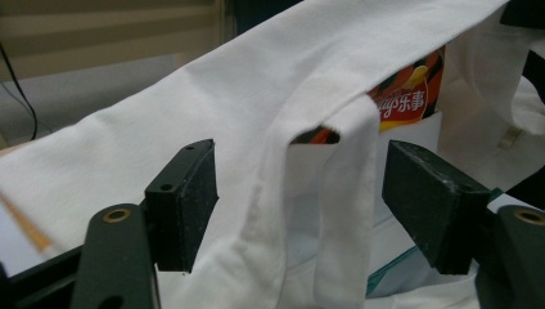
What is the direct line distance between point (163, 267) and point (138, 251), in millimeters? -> 24
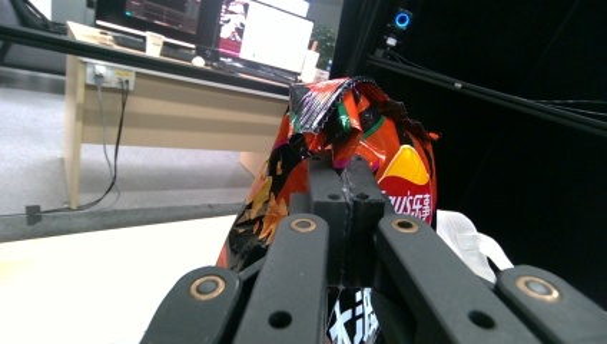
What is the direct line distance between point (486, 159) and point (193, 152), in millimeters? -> 1977
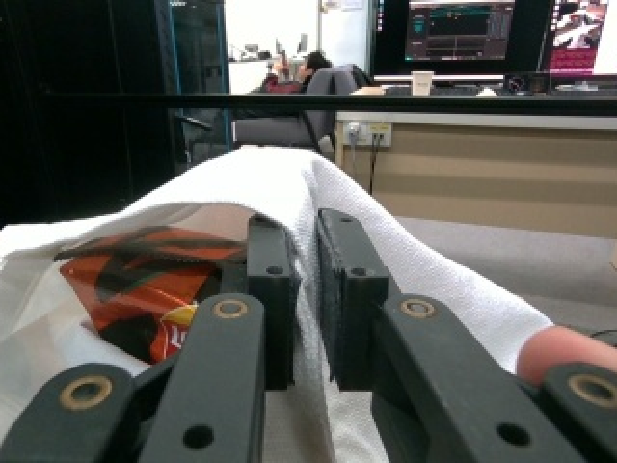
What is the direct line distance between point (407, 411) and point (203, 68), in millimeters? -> 1968
